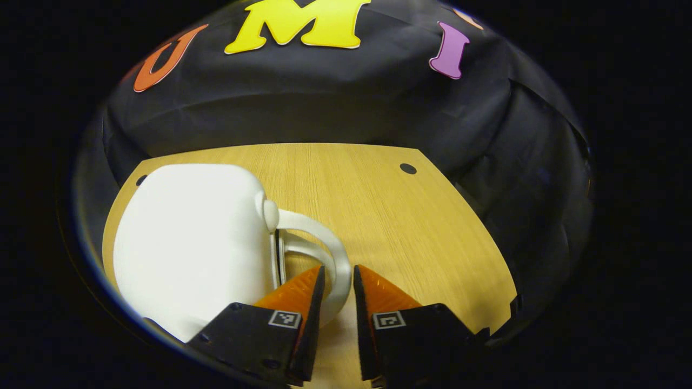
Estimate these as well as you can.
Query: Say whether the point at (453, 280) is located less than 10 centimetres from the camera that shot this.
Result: No
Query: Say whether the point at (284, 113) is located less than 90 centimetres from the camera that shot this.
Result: Yes
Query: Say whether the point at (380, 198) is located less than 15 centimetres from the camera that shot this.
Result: No
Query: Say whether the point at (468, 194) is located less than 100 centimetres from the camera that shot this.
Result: Yes
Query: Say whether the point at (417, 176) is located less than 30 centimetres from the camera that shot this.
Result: No
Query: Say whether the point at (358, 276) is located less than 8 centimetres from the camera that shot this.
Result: No
